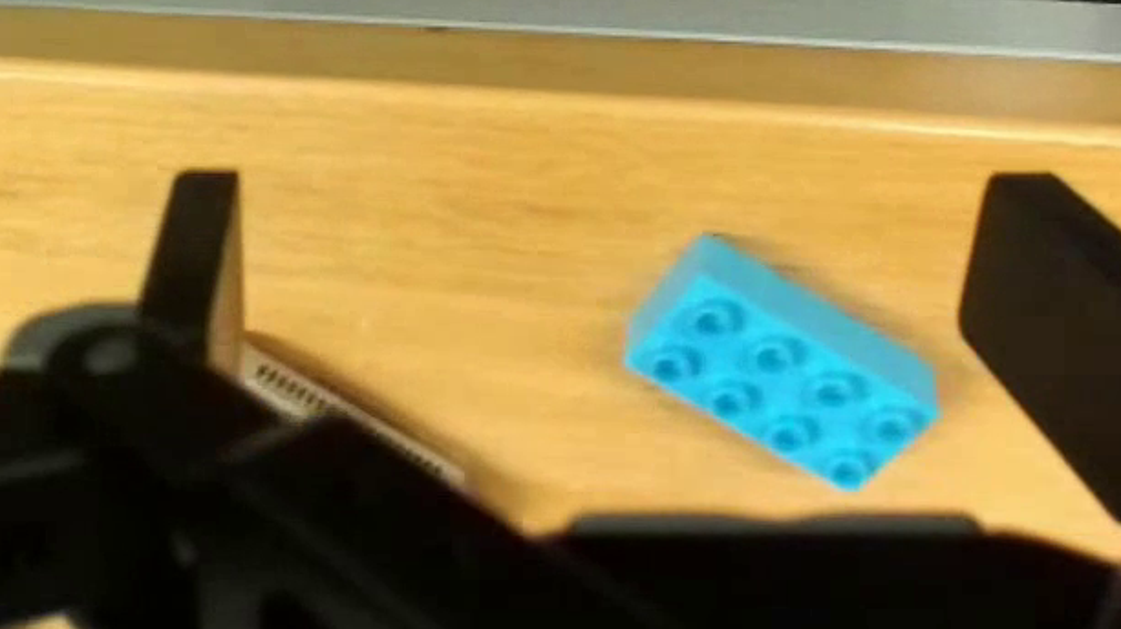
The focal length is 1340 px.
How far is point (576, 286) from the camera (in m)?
0.335
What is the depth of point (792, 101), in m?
0.304
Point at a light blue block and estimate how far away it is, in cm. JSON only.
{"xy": [748, 344], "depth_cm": 30.9}
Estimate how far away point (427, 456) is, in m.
0.372
